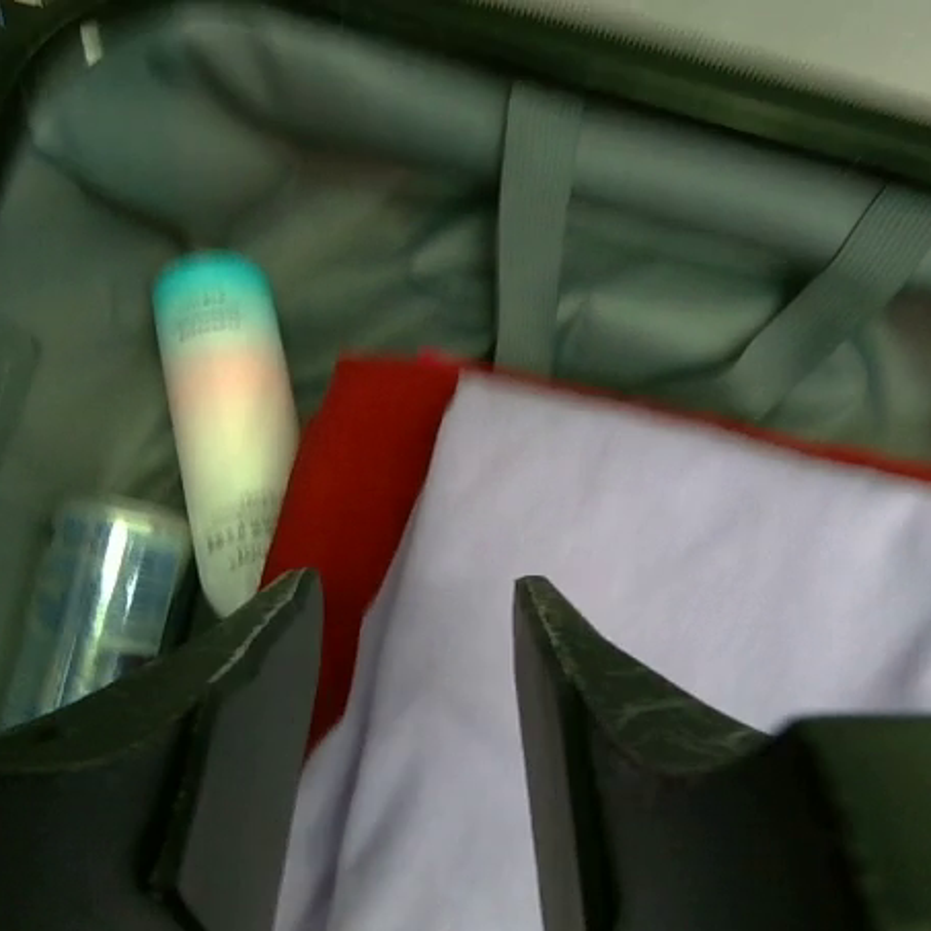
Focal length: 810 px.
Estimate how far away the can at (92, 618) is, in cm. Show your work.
Physical size ≈ 4.6 cm
Edges: (32, 604), (167, 637)
Apparent size = √((167 - 32)² + (637 - 604)²) = 139 px
Depth = focal length × physical size / apparent size = 810 × 4.6 / 139 = 26.8 cm
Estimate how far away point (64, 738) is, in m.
0.07
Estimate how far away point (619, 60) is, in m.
0.23
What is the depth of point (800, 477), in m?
0.22
